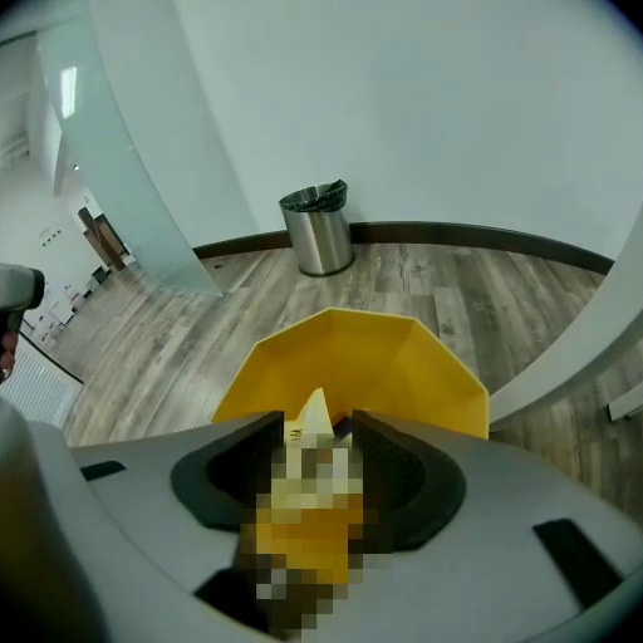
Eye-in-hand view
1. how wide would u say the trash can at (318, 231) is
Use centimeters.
21 cm
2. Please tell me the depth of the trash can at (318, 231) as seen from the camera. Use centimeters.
60 cm
